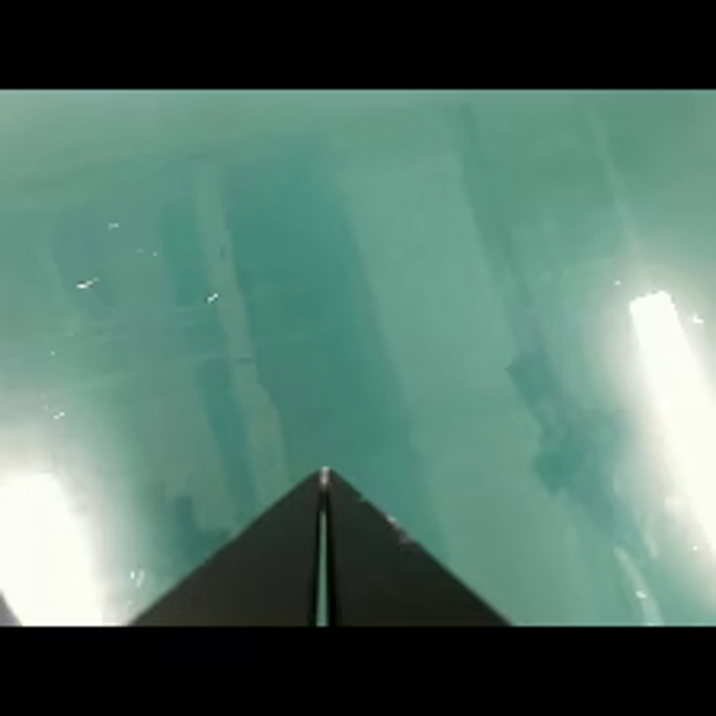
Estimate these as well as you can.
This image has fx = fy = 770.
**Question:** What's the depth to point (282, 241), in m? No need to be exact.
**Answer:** 0.50 m

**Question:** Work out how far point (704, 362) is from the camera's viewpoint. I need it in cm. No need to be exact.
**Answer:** 54 cm

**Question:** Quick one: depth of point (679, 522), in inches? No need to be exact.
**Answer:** 20 in

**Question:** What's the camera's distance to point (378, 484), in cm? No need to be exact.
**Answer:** 48 cm

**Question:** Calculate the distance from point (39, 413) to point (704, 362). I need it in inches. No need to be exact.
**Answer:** 17 in

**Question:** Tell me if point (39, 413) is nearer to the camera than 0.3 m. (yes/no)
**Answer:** no

